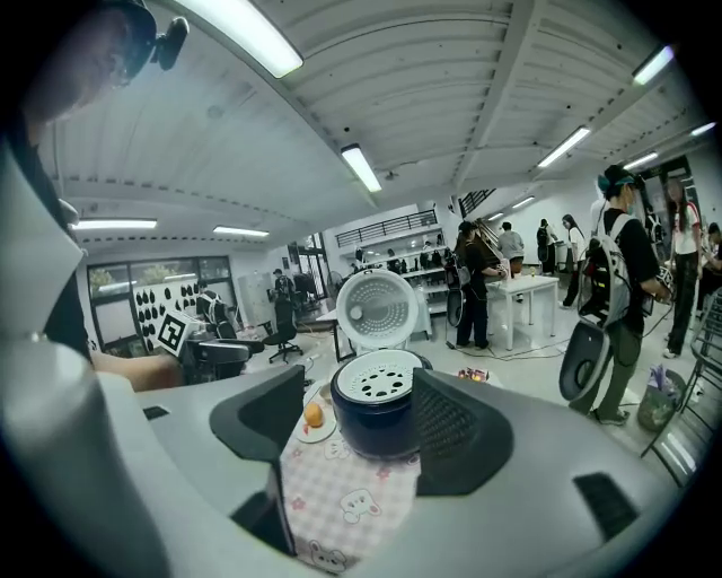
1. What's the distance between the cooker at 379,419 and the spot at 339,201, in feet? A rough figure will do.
13ft.
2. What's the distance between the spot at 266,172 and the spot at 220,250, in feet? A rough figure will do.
10ft.
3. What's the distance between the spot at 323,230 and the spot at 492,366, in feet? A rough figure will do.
14ft.
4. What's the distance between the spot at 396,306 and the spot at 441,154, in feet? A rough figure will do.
9ft.
